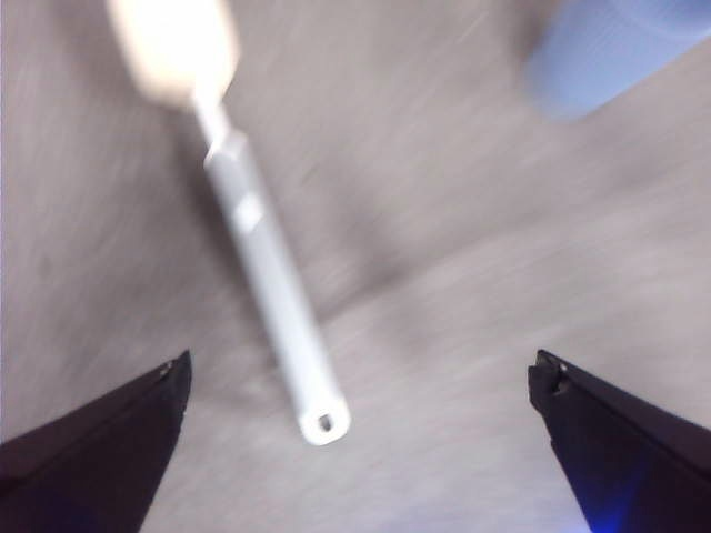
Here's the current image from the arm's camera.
Question: How much do the fingers need to go left or right to get in line with the cup at pixel (606, 57) in mm? Digits only. Positive means right.
Answer: 130

Question: Give the lateral move that would center the gripper on the brush handle at pixel (272, 301). (Unit: mm) Digits only. Count right as positive.
Answer: -50

Question: How much higher or lower than the tool line is the cup at pixel (606, 57), as seen by the wrist camera in mm? Digits only. Count up as positive.
Answer: 82

